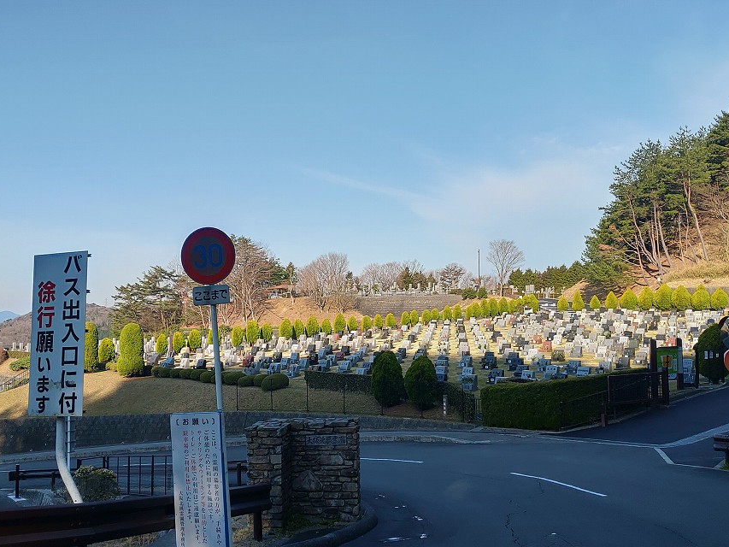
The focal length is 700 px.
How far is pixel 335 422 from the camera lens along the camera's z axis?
28.9ft

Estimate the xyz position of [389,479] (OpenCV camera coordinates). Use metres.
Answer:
(0.47, 3.99, 13.62)

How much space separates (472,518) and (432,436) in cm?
1265

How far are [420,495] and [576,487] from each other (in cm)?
259

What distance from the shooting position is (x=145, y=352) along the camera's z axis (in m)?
47.5

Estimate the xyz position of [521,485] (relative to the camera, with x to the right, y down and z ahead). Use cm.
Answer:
(268, 363, 1214)

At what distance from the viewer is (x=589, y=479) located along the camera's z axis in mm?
12572

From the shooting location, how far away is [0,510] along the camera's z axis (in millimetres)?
5315

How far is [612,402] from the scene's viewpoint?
23400mm

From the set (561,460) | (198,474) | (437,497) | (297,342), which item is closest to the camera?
(198,474)

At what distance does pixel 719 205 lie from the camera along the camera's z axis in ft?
229

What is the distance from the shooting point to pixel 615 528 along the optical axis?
861cm

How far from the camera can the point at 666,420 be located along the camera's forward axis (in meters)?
22.5

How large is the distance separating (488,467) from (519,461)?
119 centimetres

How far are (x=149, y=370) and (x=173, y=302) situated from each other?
31.9 m

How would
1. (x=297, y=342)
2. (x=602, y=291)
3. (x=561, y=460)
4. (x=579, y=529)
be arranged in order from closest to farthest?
(x=579, y=529), (x=561, y=460), (x=297, y=342), (x=602, y=291)

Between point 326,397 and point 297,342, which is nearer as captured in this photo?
point 326,397

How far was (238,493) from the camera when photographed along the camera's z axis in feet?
24.8

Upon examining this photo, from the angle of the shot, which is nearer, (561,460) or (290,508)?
(290,508)

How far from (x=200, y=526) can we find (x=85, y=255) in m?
3.34

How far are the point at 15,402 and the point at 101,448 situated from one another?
1164 centimetres

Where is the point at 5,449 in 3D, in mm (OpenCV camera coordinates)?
(-16127, 7929, 30972)

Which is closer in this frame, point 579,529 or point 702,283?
point 579,529
